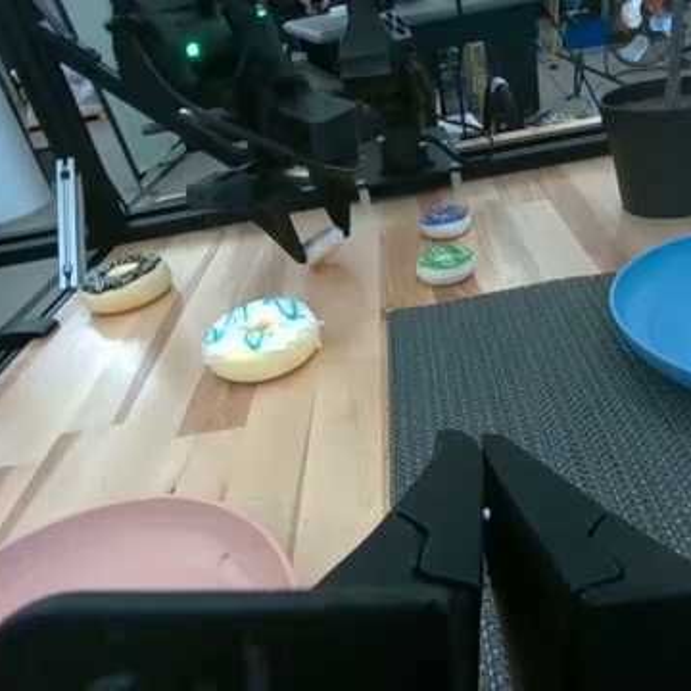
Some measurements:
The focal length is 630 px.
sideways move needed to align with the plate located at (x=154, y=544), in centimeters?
left: 13.8

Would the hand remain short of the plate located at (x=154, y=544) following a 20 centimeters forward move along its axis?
No.

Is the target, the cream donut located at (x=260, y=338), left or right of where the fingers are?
left

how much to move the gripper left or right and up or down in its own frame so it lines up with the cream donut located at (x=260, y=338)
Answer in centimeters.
left: 11.7 and down: 8.6

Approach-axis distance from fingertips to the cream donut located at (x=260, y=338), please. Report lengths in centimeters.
30.7

